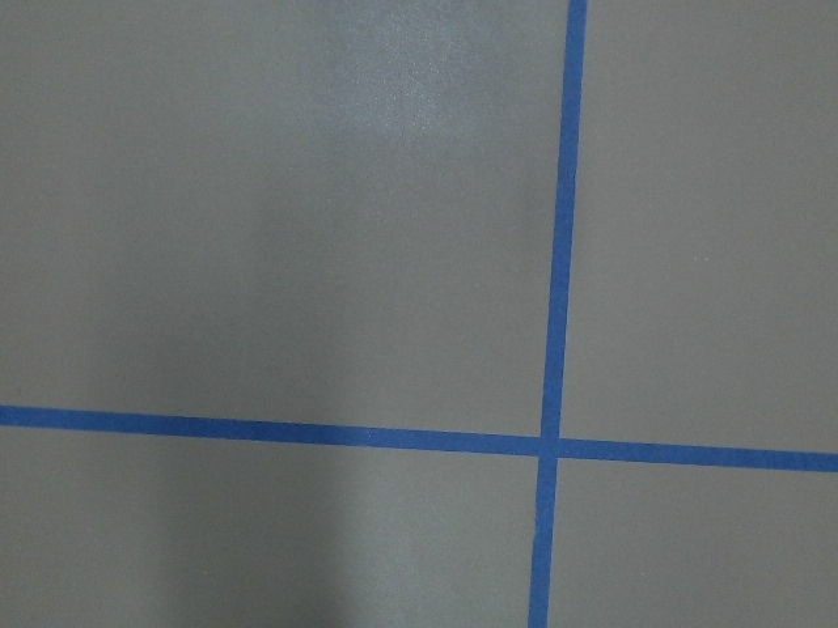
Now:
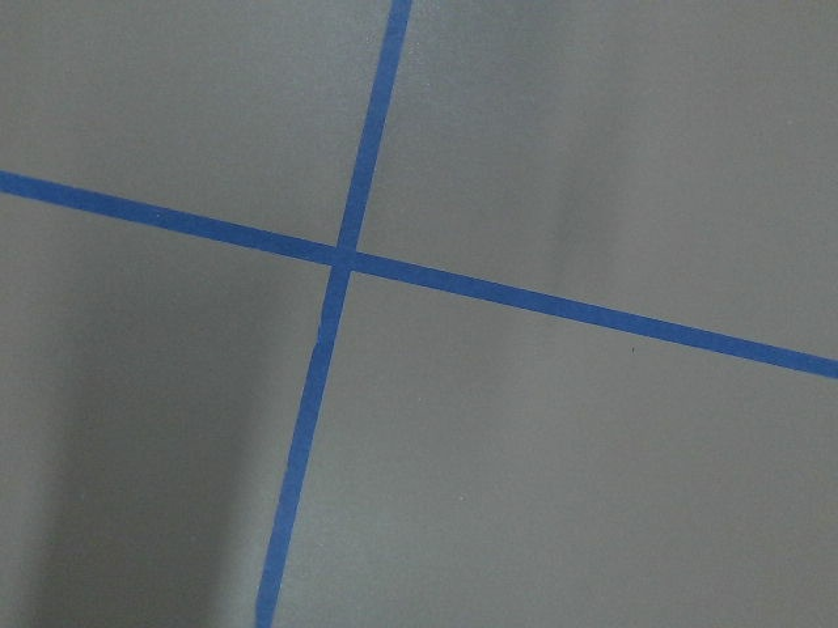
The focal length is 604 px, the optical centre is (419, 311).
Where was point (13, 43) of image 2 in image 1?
[212, 295]
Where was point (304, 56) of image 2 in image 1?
[482, 257]
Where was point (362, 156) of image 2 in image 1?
[551, 344]
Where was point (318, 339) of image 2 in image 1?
[537, 530]
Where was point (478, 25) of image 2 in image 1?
[643, 195]
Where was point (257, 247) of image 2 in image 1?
[466, 451]
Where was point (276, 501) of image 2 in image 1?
out of view
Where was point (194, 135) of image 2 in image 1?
[391, 352]
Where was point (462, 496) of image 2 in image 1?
out of view
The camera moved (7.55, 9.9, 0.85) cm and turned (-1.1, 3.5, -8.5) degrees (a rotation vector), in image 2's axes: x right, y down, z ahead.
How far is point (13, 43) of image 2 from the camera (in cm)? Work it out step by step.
Same point in image 1: (212, 295)
Lens distortion: small
With the camera's turn undone = (212, 295) rotated by (1.1, -3.5, 8.5) degrees = (175, 249)
Disparity in y = 249 − 43 = 206 px
Pixels from centre = 249 − 311 = -62 px
Depth = (focal length × move down − pixels from centre × move ahead) / disparity = (604 × 9.9 − (-62) × 0.85) / 206 = (5979.6 − (-52.7)) / 206 = 6032.3 / 206 = 29.3 cm
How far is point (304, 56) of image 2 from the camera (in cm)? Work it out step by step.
Same point in image 1: (482, 257)
Lens distortion: small
With the camera's turn undone = (482, 257) rotated by (1.1, -3.5, 8.5) degrees = (453, 253)
Disparity in y = 253 − 56 = 197 px
Pixels from centre = 253 − 311 = -58 px
Depth = (focal length × move down − pixels from centre × move ahead) / disparity = (604 × 9.9 − (-58) × 0.85) / 197 = (5979.6 − (-49.3)) / 197 = 6028.9 / 197 = 30.6 cm
